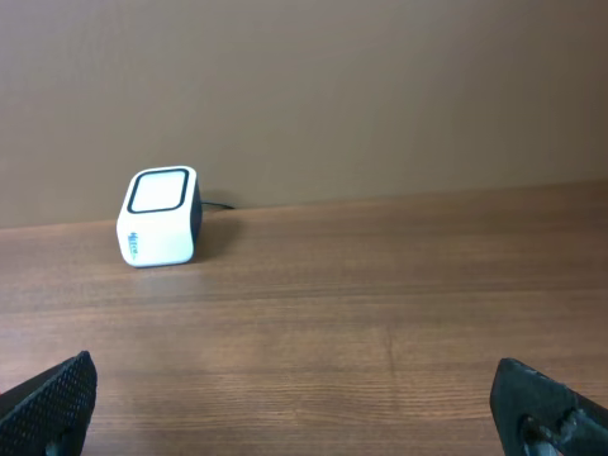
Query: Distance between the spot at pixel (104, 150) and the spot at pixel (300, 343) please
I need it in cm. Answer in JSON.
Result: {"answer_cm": 43.1}
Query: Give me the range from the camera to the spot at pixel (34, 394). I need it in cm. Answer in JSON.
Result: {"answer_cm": 7.2}
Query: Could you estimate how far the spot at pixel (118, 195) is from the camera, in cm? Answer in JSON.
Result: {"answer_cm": 63.0}
